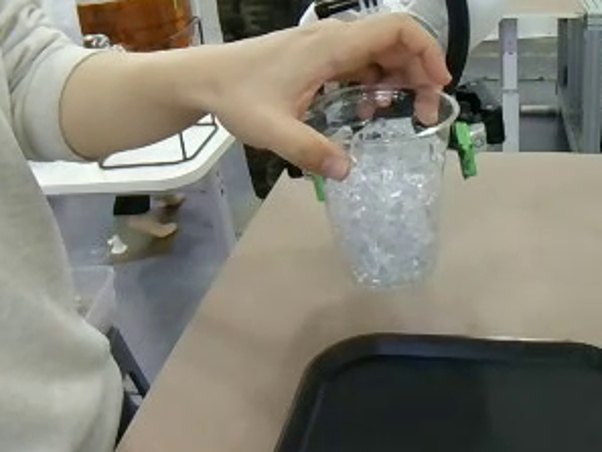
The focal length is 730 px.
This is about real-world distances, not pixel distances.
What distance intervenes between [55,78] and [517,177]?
55.2 cm

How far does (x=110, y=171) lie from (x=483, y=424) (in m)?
0.672

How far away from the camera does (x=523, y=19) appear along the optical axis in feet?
12.827

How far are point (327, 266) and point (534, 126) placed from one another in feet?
8.650

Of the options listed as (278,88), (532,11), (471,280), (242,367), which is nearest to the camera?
(278,88)

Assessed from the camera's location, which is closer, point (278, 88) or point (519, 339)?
point (278, 88)

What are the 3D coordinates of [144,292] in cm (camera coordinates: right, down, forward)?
(-51.2, 21.1, 234.8)

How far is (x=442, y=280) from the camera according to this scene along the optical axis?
0.684 m

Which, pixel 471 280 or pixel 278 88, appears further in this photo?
pixel 471 280

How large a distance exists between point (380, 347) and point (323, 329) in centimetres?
6.5

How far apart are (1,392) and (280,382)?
0.228m

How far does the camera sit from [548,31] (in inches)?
153.66

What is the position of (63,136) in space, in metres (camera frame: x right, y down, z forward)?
(-0.184, -0.069, 0.544)

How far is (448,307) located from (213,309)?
22.1cm

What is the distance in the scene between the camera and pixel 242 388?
1.925 ft

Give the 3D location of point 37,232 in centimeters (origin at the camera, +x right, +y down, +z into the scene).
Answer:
(-20.4, 0.3, 54.1)

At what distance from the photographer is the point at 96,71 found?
1.717 ft

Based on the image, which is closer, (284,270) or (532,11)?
(284,270)

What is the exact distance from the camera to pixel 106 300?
1.482 metres

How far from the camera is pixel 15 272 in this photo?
50.3 cm

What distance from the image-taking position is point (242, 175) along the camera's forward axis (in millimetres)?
2629

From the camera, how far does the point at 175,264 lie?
2463mm

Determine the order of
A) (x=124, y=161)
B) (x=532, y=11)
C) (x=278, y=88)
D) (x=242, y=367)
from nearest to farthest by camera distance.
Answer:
1. (x=278, y=88)
2. (x=242, y=367)
3. (x=124, y=161)
4. (x=532, y=11)
